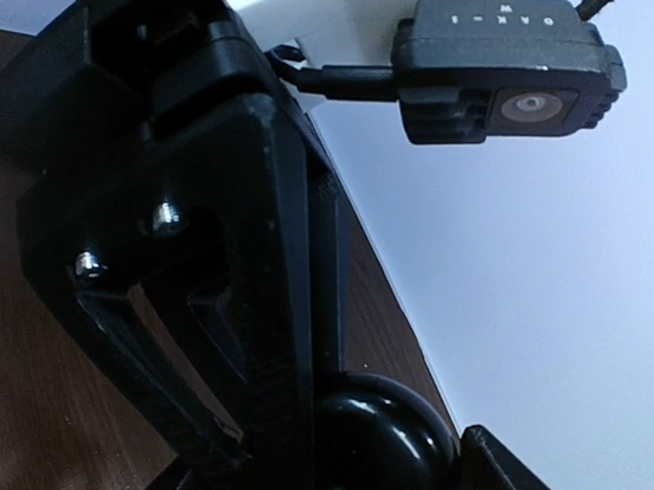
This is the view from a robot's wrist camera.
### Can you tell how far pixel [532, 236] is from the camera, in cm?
51.6 centimetres.

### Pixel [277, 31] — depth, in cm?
8.5 centimetres.

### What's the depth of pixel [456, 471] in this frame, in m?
0.080 metres.

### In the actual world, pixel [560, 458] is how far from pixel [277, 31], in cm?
62.8 centimetres.

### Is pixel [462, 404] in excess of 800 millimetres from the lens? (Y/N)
N.

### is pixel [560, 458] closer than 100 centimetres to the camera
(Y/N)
Y.

